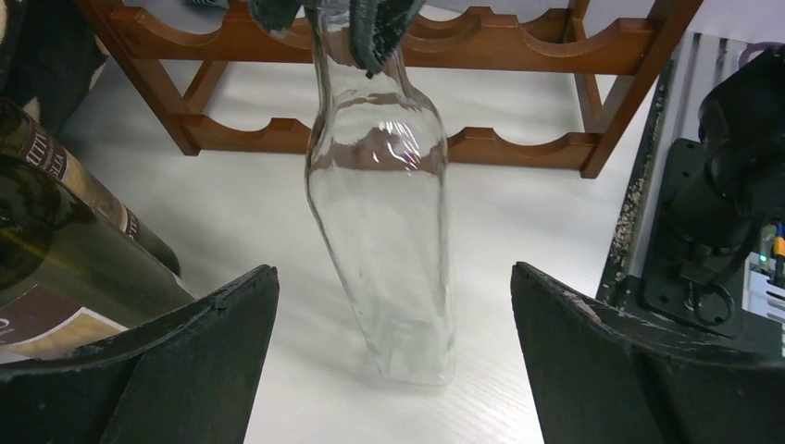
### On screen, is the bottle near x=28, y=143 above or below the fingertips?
above

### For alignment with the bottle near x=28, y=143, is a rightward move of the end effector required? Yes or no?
no

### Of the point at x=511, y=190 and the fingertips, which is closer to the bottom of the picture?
the fingertips

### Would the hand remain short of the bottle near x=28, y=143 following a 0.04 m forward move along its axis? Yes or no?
yes

